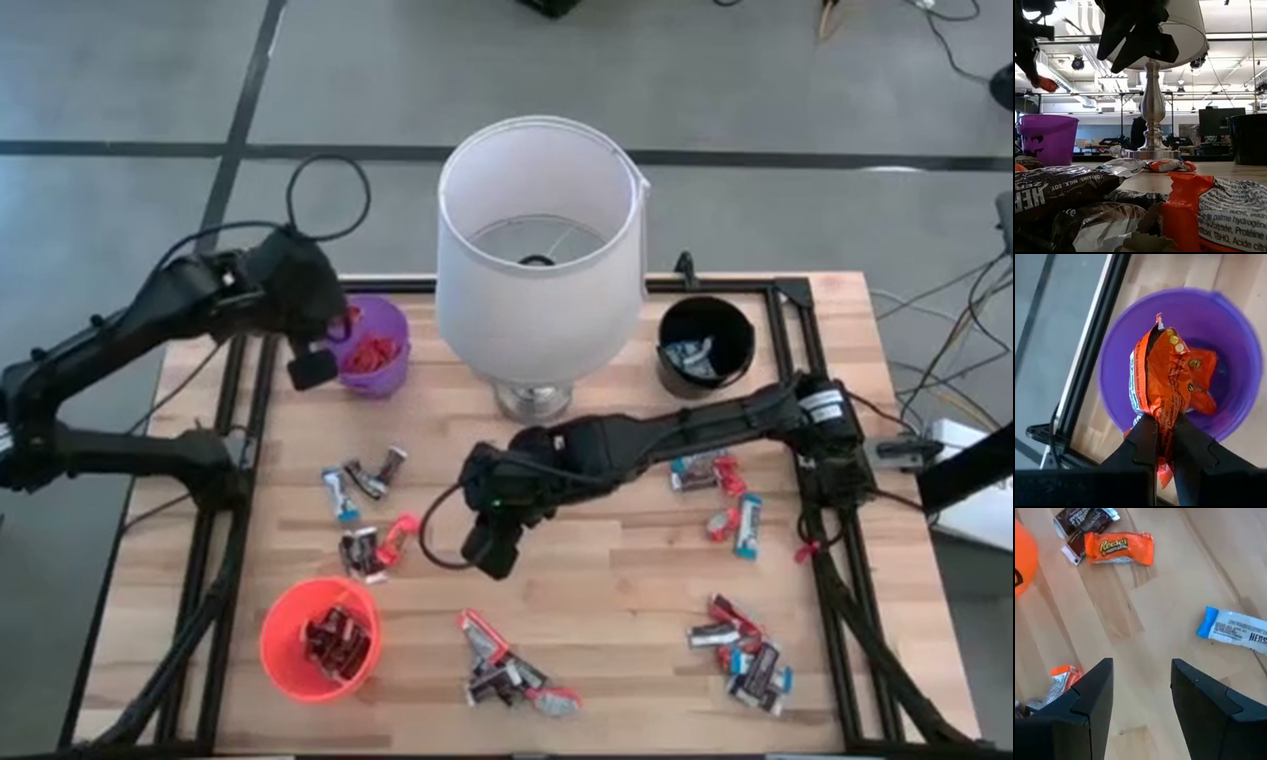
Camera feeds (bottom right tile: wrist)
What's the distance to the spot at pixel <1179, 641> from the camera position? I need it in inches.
Approximately 10 in.

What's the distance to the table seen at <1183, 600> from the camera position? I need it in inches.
Approximately 10 in.

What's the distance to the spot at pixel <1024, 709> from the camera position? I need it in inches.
Approximately 11 in.

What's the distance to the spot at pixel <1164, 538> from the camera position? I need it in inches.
Approximately 10 in.

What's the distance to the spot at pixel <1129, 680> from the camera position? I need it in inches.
Approximately 10 in.

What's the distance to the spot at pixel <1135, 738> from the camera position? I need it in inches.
Approximately 10 in.

